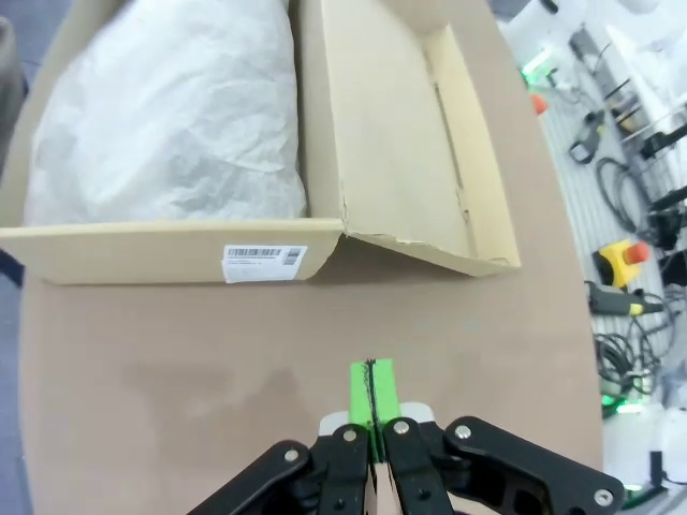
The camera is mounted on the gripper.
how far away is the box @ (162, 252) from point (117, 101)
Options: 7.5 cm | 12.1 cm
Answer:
12.1 cm
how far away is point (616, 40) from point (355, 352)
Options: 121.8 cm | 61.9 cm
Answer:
121.8 cm
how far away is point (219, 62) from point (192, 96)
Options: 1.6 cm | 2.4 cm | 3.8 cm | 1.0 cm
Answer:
3.8 cm
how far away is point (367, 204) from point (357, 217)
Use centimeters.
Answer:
1.6 cm
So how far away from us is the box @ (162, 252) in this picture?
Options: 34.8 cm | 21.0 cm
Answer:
21.0 cm
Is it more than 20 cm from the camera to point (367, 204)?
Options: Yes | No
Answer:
Yes
